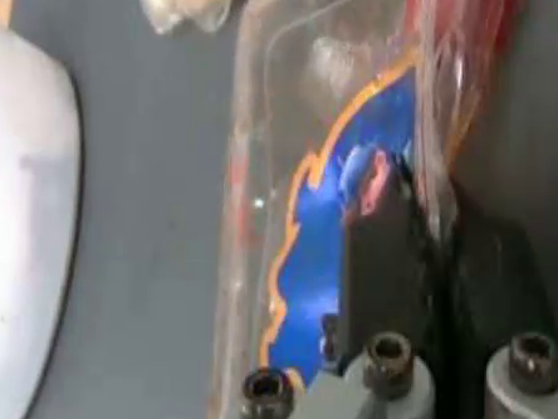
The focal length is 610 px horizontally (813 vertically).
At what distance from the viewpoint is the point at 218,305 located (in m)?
0.237

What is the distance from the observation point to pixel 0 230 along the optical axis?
323mm

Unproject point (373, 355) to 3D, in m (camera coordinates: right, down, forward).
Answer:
(0.015, 0.017, 0.094)

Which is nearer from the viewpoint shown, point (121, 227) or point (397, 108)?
point (397, 108)

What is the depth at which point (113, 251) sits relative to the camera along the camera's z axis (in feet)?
1.044

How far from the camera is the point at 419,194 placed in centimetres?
13.0

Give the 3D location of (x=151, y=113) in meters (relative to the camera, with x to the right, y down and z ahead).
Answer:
(-0.060, -0.035, 0.308)

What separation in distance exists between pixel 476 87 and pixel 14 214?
0.258 meters

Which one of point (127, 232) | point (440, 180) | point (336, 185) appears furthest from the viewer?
point (127, 232)

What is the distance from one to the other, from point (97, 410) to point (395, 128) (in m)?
0.213

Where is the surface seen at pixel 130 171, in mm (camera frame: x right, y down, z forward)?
(-72, -14, 317)

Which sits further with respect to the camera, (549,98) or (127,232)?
(127,232)

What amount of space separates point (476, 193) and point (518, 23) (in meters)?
0.035

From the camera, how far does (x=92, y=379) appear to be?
1.034ft

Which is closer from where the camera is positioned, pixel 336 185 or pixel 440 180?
pixel 440 180

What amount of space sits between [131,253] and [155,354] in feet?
0.155

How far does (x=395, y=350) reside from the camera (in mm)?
97

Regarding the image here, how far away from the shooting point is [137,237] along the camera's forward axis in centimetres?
30.1

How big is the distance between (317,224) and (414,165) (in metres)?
0.031

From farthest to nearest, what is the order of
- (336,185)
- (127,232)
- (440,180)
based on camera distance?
1. (127,232)
2. (336,185)
3. (440,180)

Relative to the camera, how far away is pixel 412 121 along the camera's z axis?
14.0 centimetres

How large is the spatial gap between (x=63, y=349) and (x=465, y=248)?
0.279 metres

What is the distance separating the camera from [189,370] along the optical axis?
24.9 centimetres
